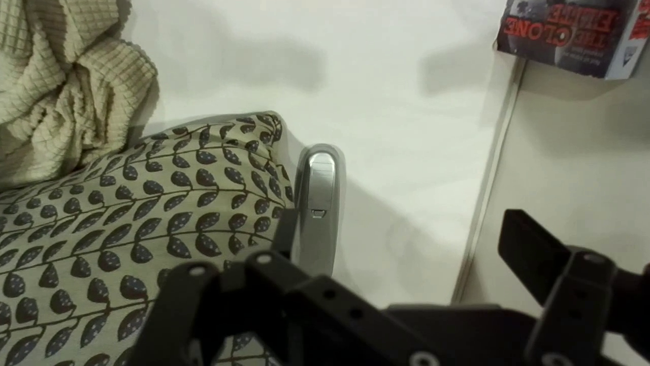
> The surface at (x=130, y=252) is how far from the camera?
24.8cm.
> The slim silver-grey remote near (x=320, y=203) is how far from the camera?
39.0cm.
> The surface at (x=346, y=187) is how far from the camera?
40.8cm.
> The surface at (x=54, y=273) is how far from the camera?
24.4cm.
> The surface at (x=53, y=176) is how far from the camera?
34.2cm.
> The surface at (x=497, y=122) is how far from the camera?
37.8cm.
